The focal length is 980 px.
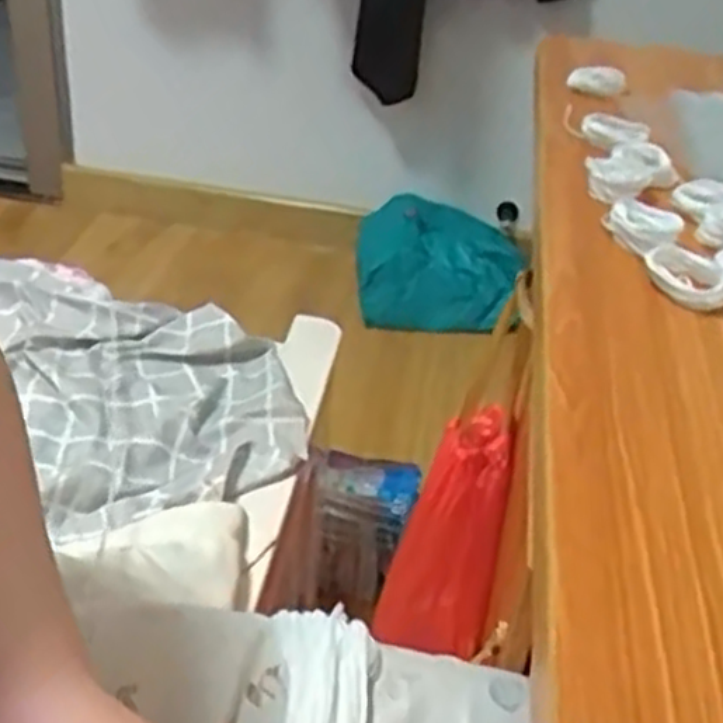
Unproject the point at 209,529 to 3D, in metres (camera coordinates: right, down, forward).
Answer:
(-0.109, 0.121, 0.697)

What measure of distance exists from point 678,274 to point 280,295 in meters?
1.680

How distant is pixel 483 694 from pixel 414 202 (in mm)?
1438

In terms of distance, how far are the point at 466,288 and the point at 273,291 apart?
44.9cm

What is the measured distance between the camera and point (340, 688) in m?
0.451

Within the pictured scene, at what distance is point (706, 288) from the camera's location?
36.7 centimetres

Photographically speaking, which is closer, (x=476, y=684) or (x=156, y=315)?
(x=476, y=684)

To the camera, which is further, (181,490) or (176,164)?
(176,164)

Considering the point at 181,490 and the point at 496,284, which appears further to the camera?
the point at 496,284

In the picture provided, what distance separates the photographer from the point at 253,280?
2.033m

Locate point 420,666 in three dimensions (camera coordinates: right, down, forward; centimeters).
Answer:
(3.0, 15.7, 49.9)

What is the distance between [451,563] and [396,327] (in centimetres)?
111.2

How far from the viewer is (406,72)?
1.710 m

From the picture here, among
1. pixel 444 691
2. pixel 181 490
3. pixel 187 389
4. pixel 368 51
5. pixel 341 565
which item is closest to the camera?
pixel 444 691

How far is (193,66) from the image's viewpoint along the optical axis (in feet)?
6.567

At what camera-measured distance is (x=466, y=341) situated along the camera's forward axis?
65.56 inches

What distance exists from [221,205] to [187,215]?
0.074m

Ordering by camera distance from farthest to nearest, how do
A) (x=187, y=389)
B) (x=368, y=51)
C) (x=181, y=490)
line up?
(x=368, y=51), (x=187, y=389), (x=181, y=490)

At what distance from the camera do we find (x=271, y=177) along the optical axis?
6.569 ft

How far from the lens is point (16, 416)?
43.5 cm

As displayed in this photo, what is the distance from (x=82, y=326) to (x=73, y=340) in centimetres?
1.5

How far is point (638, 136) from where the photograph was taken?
1.587 ft

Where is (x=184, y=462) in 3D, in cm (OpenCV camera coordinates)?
(-14.4, 8.3, 79.5)
